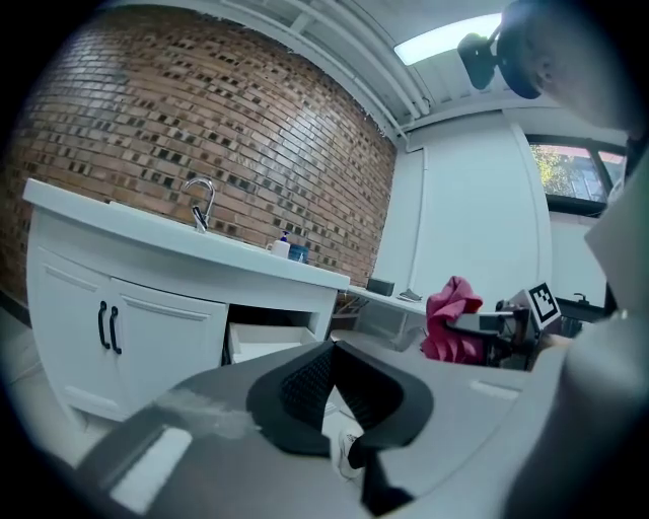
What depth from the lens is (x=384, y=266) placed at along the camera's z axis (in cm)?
137.7

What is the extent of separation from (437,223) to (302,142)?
3.949 feet

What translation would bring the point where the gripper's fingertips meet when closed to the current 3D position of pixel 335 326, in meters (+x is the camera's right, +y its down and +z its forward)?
(0.044, 0.441, 0.998)

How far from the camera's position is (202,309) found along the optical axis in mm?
290

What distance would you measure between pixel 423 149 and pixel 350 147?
92.4 centimetres

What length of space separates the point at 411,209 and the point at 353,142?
0.80m

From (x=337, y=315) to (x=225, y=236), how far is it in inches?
33.67

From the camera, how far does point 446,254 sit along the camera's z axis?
3.308ft

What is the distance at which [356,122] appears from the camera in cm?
110.1

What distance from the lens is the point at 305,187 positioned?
0.91m

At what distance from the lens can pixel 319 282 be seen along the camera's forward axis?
0.45 meters

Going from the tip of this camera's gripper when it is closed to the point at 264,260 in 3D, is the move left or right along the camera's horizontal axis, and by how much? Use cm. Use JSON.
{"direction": "left", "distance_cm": 15.7}

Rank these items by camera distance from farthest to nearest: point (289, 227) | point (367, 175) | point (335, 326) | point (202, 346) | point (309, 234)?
point (367, 175) > point (335, 326) > point (309, 234) > point (289, 227) > point (202, 346)

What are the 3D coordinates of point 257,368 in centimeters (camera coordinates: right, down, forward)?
(-3.6, 5.5, 6.5)

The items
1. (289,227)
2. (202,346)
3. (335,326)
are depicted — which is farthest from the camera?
(335,326)

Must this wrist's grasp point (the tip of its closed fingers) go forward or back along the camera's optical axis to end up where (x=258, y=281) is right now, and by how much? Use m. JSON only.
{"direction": "forward", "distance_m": 0.259}

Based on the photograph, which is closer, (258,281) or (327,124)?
(258,281)

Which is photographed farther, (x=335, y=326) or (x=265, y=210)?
(x=335, y=326)

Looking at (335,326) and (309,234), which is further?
(335,326)

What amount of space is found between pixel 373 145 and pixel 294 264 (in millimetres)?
1552

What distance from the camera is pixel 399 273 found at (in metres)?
1.27

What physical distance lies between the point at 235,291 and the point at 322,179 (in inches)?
36.69

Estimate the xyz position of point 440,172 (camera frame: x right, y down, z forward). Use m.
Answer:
(1.063, -0.847, 1.132)

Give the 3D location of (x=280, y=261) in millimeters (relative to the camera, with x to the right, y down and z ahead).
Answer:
(-117, -2, 365)

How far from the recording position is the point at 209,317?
0.988 feet

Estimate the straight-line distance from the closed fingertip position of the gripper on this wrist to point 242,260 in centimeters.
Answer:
28.4

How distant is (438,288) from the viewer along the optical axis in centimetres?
100.1
